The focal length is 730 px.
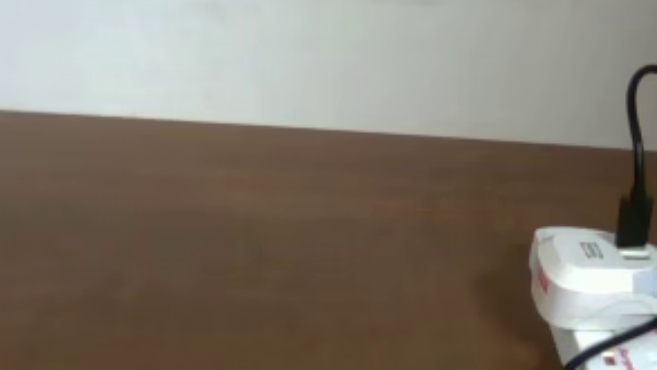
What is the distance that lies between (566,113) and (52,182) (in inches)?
16.21

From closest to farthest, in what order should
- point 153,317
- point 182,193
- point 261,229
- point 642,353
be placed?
point 642,353 → point 153,317 → point 261,229 → point 182,193

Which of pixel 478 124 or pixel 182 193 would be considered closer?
pixel 182 193

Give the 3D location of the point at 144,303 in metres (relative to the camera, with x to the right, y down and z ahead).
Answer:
(-0.100, 0.065, 0.401)

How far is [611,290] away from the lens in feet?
1.13

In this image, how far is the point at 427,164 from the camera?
57.9 cm

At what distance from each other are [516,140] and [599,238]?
270 millimetres

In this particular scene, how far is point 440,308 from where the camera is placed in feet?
1.34

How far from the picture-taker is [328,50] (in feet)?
1.97

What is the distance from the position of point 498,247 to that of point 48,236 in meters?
0.28

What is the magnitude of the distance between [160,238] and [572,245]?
0.25m

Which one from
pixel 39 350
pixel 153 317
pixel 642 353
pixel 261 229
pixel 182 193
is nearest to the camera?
pixel 642 353

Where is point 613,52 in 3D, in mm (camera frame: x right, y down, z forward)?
(235, -108, 591)

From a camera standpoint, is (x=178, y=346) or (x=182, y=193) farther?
(x=182, y=193)

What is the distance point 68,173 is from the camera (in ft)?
1.75

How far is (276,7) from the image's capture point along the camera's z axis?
58.6cm

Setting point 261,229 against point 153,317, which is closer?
point 153,317

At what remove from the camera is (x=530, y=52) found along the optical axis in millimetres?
594

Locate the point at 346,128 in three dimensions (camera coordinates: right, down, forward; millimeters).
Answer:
(17, -48, 629)

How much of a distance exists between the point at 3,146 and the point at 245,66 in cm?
19.7

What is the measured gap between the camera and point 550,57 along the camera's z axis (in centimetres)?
59.5

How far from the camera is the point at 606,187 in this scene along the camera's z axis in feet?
1.83
